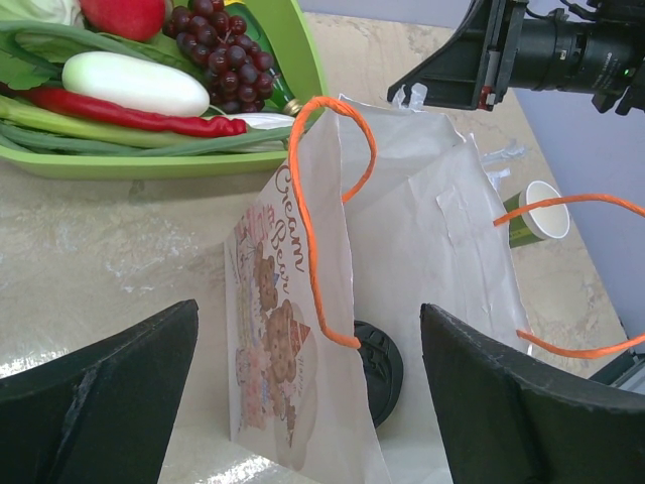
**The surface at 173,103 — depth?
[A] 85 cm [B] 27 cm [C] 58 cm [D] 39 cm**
D

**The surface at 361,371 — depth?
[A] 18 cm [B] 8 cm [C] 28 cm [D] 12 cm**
A

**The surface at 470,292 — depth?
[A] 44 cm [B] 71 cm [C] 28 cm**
C

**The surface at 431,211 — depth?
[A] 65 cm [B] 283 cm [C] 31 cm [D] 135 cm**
C

